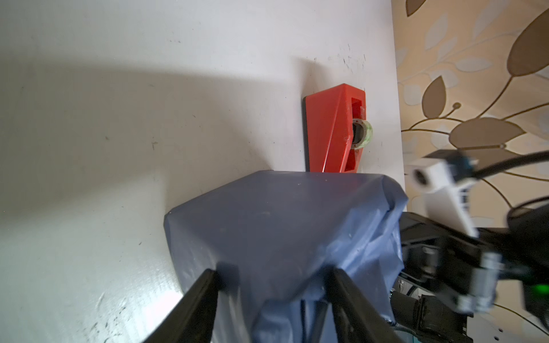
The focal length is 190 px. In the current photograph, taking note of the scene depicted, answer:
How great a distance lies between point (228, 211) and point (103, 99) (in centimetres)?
11.4

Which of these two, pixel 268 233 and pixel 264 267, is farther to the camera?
pixel 268 233

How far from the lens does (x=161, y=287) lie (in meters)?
0.16

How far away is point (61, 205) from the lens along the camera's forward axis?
119 mm

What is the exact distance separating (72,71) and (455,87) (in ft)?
2.56

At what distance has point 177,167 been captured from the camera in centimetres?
16.4

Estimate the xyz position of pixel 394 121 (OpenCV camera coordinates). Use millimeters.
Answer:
(350, -133, 552)

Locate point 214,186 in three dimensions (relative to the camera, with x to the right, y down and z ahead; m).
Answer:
(-0.057, 0.015, 0.186)

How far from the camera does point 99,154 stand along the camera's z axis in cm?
13.1

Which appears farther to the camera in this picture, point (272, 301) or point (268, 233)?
point (268, 233)

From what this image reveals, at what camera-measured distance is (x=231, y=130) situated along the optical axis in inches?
7.80

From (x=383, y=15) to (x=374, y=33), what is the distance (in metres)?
0.10

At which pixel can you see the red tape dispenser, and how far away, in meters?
(329, 130), 0.247 meters

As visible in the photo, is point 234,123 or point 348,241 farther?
point 234,123

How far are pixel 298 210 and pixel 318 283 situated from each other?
40 millimetres

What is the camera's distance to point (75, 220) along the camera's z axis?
0.405 ft

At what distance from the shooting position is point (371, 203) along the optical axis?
0.11m

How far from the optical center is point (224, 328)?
0.09 m
